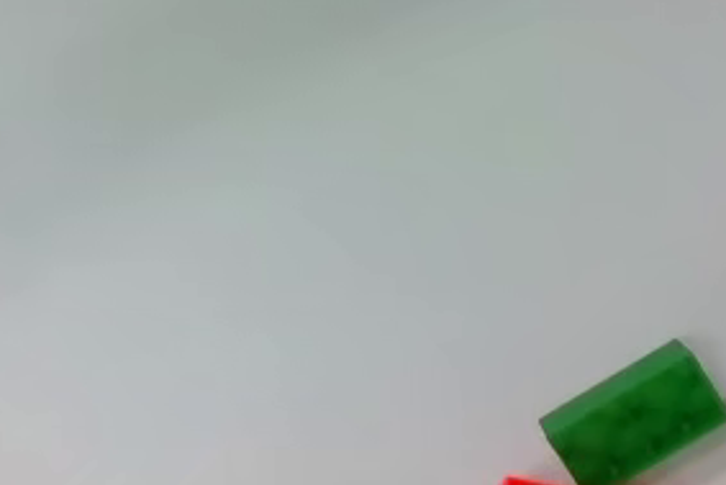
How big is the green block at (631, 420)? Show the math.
Physical span ~ 3.1 cm
Edge pixels: (564, 461), (707, 376)
Apparent span = sqrt((707 - 564)**2 + (461 - 376)**2) = 166 px
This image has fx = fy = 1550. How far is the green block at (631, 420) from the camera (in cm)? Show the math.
Distance from the camera = focal length * physical span / apparent span = 1550 * 3.1 / 166 = 28.9 cm
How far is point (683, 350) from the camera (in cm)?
29.6
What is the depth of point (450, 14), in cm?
39.5
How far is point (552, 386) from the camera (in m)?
0.318
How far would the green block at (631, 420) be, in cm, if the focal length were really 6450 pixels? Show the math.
Distance from the camera = focal length * physical span / apparent span = 6450 * 3.1 / 166 = 120.5 cm
